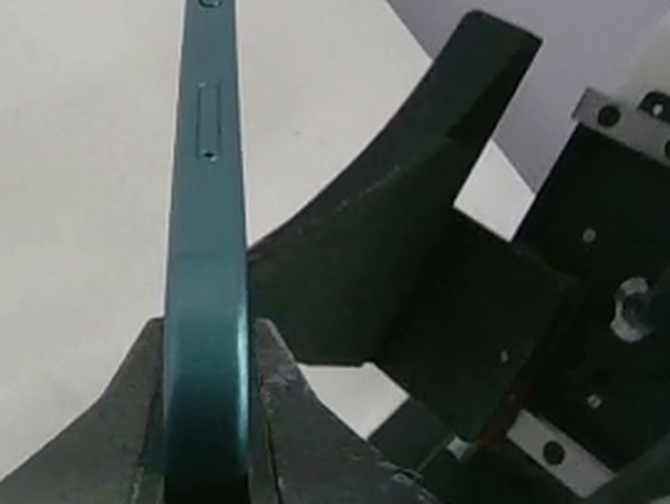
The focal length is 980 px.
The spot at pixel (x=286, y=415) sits 102 millimetres from the camera.
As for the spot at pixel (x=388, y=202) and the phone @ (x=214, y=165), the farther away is the spot at pixel (x=388, y=202).
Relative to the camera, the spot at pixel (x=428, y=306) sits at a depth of 267 millimetres.
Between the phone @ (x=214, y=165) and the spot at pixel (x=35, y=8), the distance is 495 millimetres.
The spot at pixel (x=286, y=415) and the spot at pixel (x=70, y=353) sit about 387 millimetres from each other.
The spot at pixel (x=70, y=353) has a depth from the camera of 467 millimetres.
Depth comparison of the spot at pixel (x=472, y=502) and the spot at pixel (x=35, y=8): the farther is the spot at pixel (x=35, y=8).
